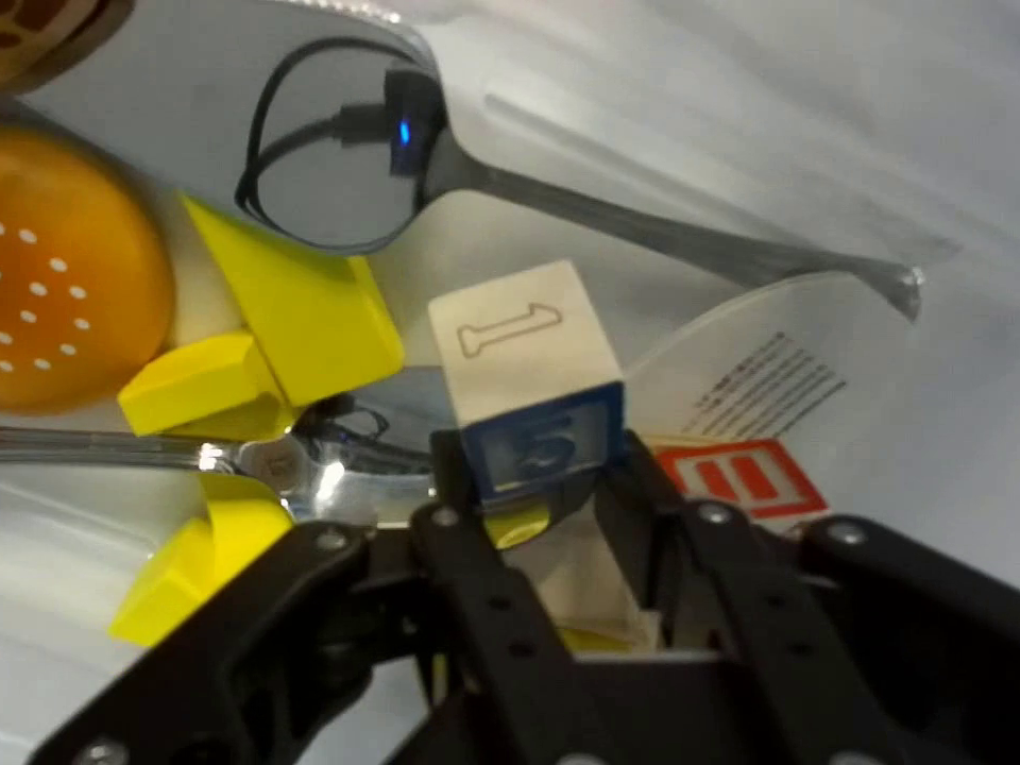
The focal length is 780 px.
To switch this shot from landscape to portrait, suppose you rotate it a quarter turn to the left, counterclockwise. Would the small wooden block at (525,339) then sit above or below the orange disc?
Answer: above
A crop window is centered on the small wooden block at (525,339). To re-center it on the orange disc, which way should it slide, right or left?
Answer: left
